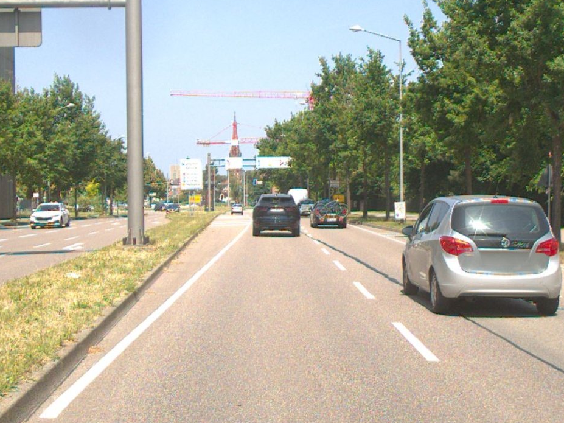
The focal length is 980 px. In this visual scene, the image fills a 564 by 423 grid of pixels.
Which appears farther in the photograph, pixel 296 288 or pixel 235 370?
pixel 296 288

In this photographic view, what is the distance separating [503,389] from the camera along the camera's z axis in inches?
322

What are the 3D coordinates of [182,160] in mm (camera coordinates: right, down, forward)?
(-7137, -3492, 70361)

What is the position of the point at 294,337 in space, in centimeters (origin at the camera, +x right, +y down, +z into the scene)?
(13, 134, 1101)

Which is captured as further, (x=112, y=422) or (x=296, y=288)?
(x=296, y=288)

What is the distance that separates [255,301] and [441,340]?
4.40 metres

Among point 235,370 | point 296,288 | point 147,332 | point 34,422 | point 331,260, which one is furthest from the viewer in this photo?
point 331,260

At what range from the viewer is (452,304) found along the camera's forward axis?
12.8m

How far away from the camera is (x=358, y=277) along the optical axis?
63.9ft

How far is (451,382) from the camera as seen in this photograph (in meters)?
8.49

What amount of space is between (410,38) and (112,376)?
3017 cm

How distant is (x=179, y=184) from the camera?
229 ft

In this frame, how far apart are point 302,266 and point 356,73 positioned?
1852 inches

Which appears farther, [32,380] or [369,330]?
[369,330]

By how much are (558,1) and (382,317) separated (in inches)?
562

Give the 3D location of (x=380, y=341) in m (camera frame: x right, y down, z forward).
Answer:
(1.08, 1.36, 10.77)

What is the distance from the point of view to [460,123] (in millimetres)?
35789

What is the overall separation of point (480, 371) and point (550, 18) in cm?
1754

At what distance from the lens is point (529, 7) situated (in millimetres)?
27290

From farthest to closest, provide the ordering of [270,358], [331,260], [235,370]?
1. [331,260]
2. [270,358]
3. [235,370]

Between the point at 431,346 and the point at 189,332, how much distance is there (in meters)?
2.77

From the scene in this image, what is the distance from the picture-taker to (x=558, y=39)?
2491 cm

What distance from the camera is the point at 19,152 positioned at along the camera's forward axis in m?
69.6
